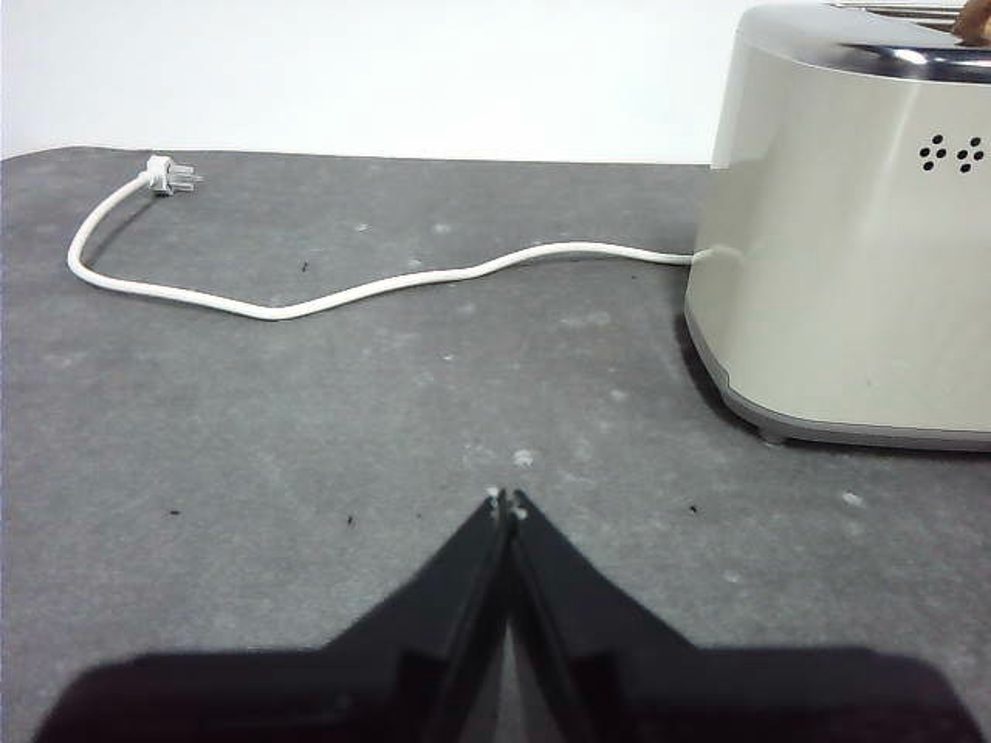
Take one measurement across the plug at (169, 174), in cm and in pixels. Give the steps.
Physical size: about 3.9 cm
Edges: (147, 174), (194, 174)
Apparent size = 194 - 147 = 47 px
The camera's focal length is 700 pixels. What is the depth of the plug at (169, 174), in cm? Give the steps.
Depth = focal length * physical size / apparent size = 700 * 3.9 / 47 = 58.1 cm
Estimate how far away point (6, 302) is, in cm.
43.8
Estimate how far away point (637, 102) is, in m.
0.714
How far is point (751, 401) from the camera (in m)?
0.334
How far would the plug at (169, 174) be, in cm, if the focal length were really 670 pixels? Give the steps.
Depth = focal length * physical size / apparent size = 670 * 3.9 / 47 = 55.6 cm
